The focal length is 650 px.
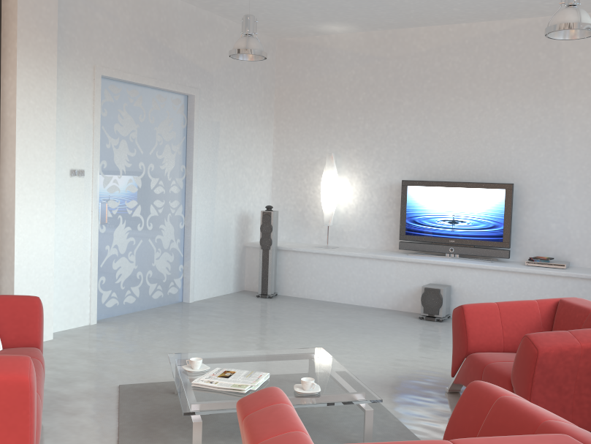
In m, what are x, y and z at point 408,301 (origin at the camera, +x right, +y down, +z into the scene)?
(1.34, 0.95, 7.68)

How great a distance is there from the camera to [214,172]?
8125 mm

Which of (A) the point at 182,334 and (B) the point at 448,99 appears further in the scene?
(B) the point at 448,99

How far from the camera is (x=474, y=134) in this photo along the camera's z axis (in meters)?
7.81

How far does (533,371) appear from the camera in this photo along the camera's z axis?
11.5ft

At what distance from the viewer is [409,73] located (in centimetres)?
820

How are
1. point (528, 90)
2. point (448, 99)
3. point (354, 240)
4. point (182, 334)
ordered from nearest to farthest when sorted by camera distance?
point (182, 334)
point (528, 90)
point (448, 99)
point (354, 240)

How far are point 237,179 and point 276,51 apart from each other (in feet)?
6.63

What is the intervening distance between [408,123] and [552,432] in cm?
646

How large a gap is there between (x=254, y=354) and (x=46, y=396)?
1.41 metres

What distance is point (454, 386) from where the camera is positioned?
15.2 ft

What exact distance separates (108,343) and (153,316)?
3.93ft

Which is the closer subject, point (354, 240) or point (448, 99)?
point (448, 99)

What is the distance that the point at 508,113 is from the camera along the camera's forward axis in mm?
7594

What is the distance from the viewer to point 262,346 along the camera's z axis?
587 cm

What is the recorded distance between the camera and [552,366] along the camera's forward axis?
3516 millimetres

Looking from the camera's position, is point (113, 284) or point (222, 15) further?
point (222, 15)

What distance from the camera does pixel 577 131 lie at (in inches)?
284

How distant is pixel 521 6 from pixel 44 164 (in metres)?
5.18

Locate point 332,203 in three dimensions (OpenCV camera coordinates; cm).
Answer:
(49, -24, 844)

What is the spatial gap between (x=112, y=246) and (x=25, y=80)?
2.01 metres

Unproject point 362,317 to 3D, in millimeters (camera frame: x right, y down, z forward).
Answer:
(756, 1075, 7261)

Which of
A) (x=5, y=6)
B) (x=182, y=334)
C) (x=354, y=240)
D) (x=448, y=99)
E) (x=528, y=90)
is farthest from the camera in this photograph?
(x=354, y=240)
